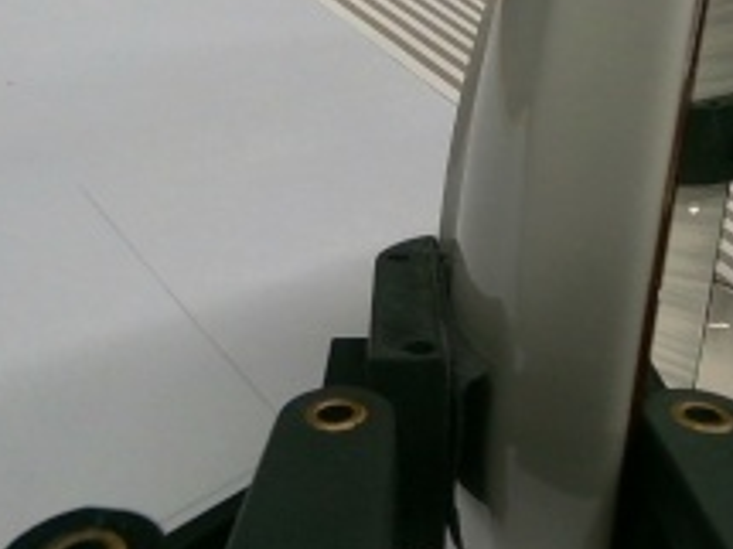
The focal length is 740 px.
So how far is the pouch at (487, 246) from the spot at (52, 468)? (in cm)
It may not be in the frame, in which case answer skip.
skip
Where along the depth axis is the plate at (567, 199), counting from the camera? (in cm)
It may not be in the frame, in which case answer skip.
6.8 centimeters or so.
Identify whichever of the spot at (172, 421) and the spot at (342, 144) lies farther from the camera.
I'd go with the spot at (342, 144).
